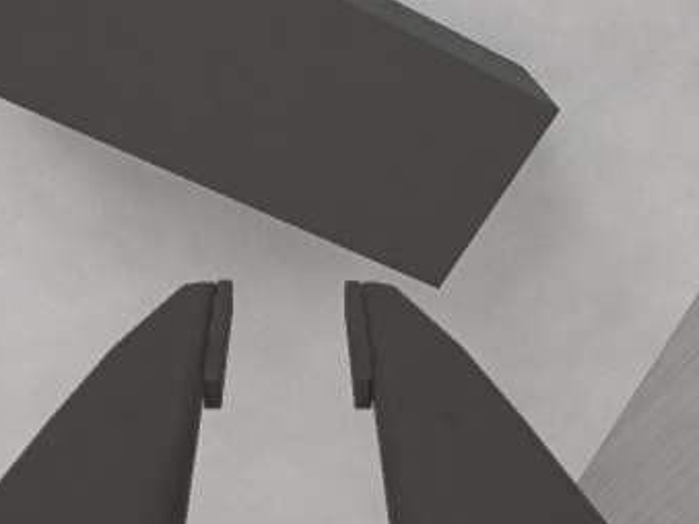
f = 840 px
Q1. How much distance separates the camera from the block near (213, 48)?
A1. About 15.4 cm.

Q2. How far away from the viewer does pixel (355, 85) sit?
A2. Around 16.0 cm.

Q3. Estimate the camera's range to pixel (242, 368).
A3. Its depth is about 22.7 cm.

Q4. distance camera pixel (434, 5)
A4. 18.0 cm, roughly.

